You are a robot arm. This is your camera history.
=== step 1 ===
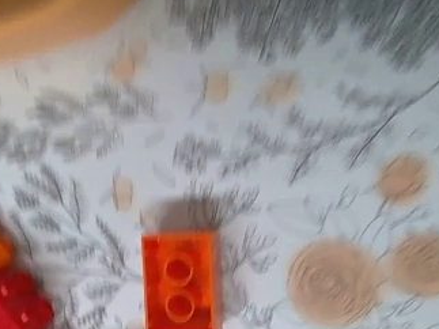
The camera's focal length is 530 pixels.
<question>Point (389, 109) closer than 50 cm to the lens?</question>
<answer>Yes</answer>
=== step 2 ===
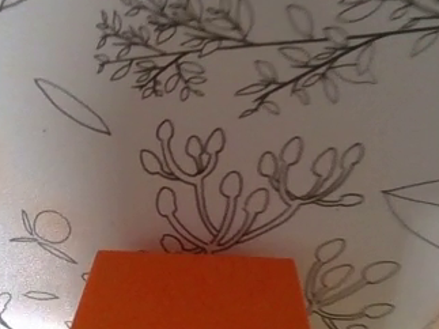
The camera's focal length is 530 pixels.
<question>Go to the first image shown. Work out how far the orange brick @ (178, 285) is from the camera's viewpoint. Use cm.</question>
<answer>23.4 cm</answer>
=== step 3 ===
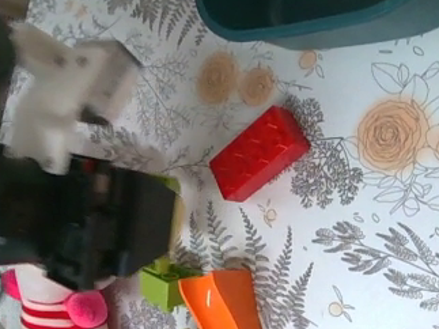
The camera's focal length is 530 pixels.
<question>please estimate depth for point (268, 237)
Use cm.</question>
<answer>34.9 cm</answer>
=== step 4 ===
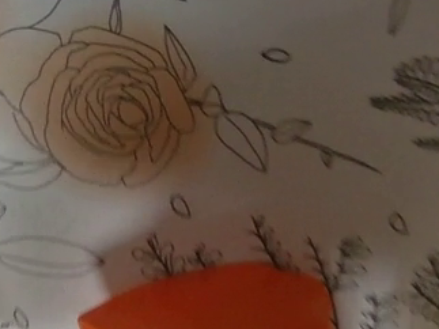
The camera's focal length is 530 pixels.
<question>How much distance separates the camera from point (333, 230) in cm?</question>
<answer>9.4 cm</answer>
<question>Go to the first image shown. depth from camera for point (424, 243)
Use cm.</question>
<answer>23.6 cm</answer>
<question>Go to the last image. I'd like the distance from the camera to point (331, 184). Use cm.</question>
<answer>9.1 cm</answer>
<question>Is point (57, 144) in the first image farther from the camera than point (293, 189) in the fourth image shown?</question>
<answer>Yes</answer>
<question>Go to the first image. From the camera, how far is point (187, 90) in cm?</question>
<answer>25.6 cm</answer>
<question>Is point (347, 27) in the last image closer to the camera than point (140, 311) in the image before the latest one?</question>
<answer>Yes</answer>
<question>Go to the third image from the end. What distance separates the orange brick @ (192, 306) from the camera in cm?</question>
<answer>7.9 cm</answer>
